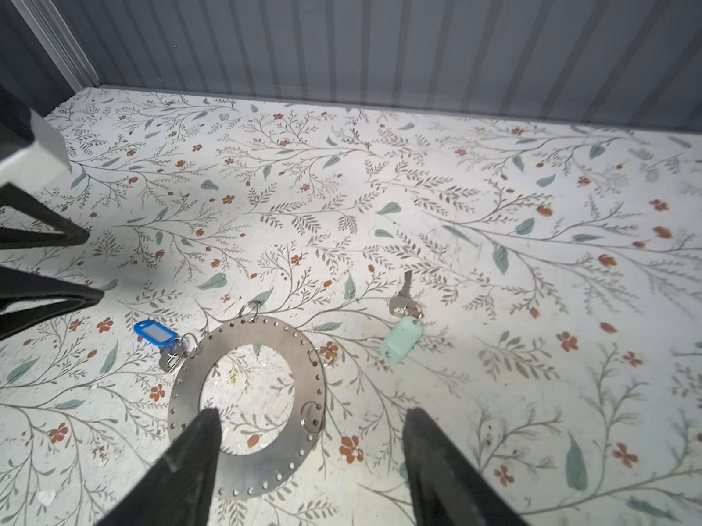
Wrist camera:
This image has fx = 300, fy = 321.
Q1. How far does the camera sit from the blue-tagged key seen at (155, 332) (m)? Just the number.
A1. 0.278

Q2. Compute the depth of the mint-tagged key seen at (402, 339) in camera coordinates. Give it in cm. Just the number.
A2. 28.3

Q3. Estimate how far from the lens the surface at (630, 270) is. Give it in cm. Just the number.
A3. 32.9

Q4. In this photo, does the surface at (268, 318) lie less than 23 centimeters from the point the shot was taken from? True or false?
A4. false

